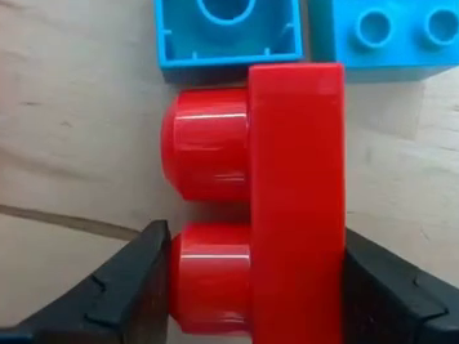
[request] From the camera, how far is the red two-stud block @ <277, 200>? Roughly is fine.
[reply] ~85 millimetres
[request] Is it an upward or downward move in the gripper's image to point at the red two-stud block @ <277, 200>?
[reply] up
